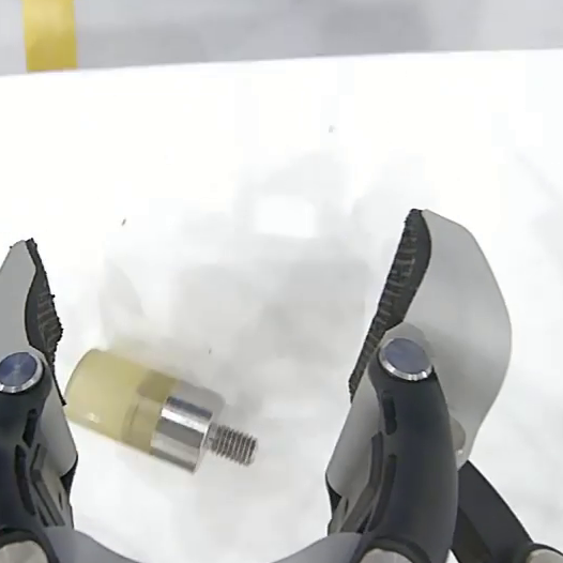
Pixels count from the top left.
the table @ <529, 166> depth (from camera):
124 mm.
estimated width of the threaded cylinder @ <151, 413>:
23 mm.
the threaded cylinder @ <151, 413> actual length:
62 mm.
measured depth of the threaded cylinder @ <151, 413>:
149 mm.
